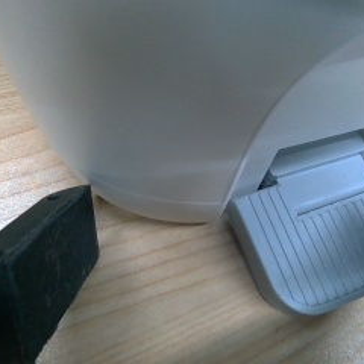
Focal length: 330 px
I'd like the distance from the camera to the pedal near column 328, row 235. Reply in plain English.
The camera is 0.091 meters from the pedal near column 328, row 235.
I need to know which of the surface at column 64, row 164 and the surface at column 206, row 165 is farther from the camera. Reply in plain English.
The surface at column 64, row 164 lies farther out.
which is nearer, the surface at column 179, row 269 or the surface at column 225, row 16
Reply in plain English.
The surface at column 225, row 16 is closer to the camera.
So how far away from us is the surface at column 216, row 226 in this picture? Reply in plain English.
0.108 meters from the camera.
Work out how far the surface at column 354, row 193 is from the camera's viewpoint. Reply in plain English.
It's roughly 0.091 meters from the lens.
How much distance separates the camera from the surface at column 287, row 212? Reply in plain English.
About 0.092 meters from the camera.
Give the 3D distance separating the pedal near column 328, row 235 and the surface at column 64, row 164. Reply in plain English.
I'd say 0.088 meters.
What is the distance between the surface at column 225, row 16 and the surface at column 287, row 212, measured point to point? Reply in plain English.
Best guess: 0.063 meters.
